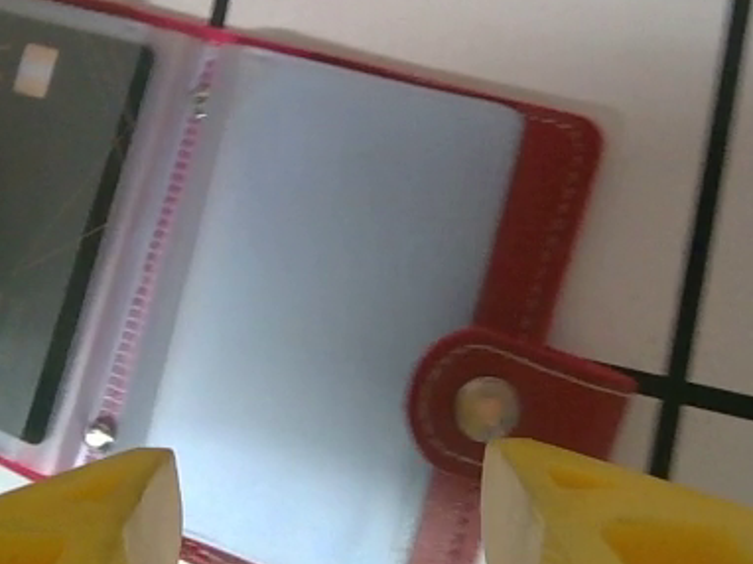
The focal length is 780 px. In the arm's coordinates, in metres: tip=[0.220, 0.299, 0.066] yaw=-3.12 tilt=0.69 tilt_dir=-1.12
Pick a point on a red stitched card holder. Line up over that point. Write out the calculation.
Red stitched card holder: pixel (274, 261)
Where the gripper would land: (419, 427)
Gap right in the image ≈ -0.027 m
Gap up in the image ≈ 0.031 m
Image right, in the arm's axes = (cos(yaw), sin(yaw)) = (cos(-3.12), sin(-3.12)) = (-1.000, -0.022)
Image up, in the arm's axes = (-sin(yaw), cos(yaw)) = (0.022, -1.000)
Move = gap right × image right + gap up × image up = -0.027 × (-1.000, -0.022) + 0.031 × (0.022, -1.000) = (0.028, -0.030) m
New position = tip + move = (0.220, 0.299) + (0.028, -0.030) = (0.248, 0.269) m
Length of the move = √(0.028² + (-0.030)²) = 0.041 m
Lined up before the move (within 0.02 m)? 0.041 ≥ 0.02, so no
